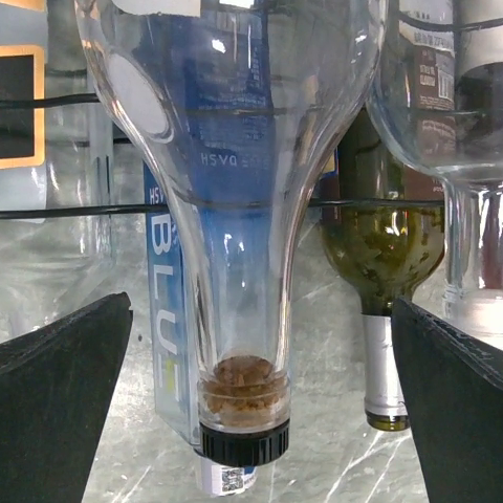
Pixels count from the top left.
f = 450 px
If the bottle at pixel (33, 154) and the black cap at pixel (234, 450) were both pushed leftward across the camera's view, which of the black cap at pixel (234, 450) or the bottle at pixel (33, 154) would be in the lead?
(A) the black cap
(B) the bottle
(B)
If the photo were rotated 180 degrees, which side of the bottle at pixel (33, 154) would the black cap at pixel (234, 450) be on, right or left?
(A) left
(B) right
(A)
